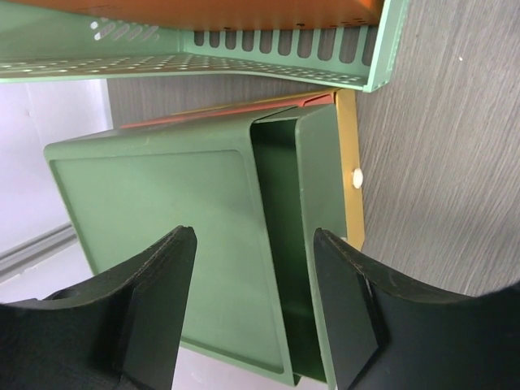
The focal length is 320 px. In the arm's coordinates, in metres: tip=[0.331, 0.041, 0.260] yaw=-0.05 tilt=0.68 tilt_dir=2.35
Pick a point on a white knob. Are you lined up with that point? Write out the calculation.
White knob: pixel (358, 174)
Where the gripper would land if lowered vertically: (373, 130)
Gap right in the image ≈ 0.000 m
Gap up in the image ≈ -0.037 m
Image right, in the arm's axes = (cos(yaw), sin(yaw)) = (cos(-0.05), sin(-0.05)) = (0.999, -0.050)
Image up, in the arm's axes = (-sin(yaw), cos(yaw)) = (0.050, 0.999)
Move = gap right × image right + gap up × image up = 0.000 × (0.999, -0.050) + (-0.037) × (0.050, 0.999) = (-0.002, -0.037) m
Target = tip + move = (0.331, 0.041) + (-0.002, -0.037) = (0.329, 0.004) m
Length of the move = √((-0.002)² + (-0.037)²) = 0.037 m
Lined up (within 0.02 m)? 0.037 ≥ 0.02, so no
